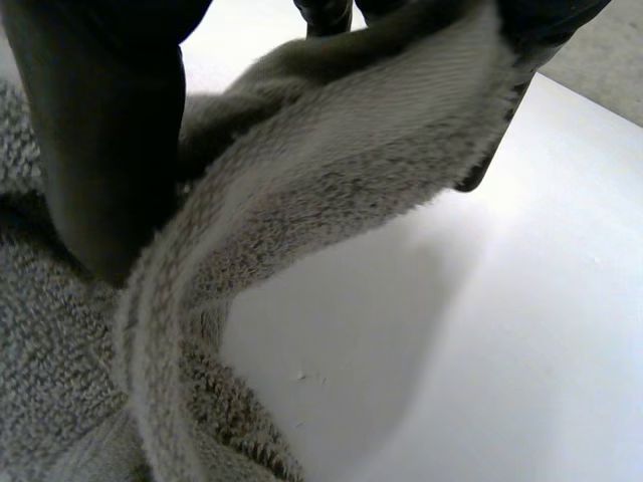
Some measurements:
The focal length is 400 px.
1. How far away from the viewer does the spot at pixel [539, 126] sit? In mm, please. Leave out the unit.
403
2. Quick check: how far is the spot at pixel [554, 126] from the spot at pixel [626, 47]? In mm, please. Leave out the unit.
163
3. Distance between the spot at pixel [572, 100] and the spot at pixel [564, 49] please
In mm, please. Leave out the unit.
81
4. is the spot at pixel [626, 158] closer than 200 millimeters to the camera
Nope
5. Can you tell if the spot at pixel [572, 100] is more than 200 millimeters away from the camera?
Yep
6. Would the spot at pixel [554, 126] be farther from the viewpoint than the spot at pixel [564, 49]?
Nope
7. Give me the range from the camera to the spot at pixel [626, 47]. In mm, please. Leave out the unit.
460
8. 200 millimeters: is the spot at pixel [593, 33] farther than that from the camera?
Yep
